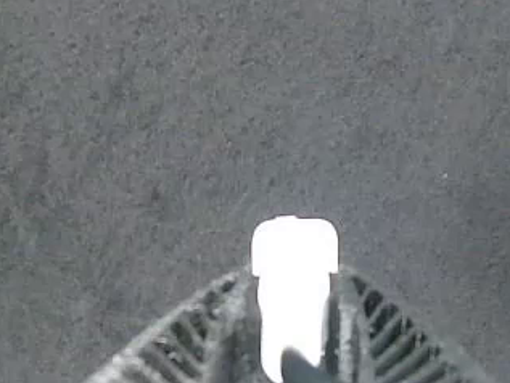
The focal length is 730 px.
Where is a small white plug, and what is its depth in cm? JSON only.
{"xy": [295, 248], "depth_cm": 12.7}
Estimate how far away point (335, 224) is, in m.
0.22
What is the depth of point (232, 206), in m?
0.21
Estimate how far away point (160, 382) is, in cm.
9.9
